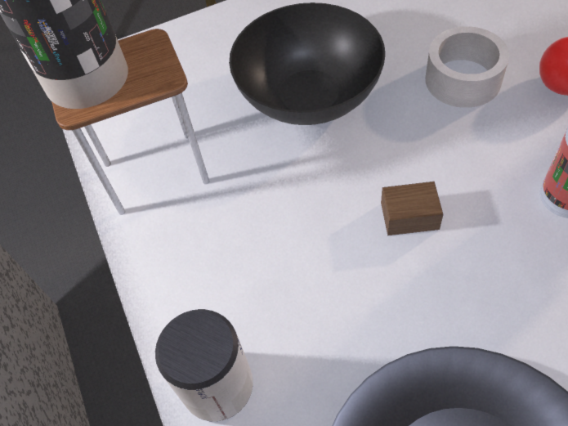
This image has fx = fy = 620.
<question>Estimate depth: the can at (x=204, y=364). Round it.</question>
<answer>21 in</answer>
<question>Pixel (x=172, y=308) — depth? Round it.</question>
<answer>27 in</answer>
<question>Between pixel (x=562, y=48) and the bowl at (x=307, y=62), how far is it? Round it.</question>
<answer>13 in</answer>
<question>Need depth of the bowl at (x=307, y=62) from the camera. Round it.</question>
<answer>34 in</answer>
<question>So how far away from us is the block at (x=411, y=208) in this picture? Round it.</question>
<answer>27 in</answer>
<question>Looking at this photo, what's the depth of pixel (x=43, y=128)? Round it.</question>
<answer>68 in</answer>
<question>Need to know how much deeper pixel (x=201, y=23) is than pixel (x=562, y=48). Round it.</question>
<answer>7 in</answer>
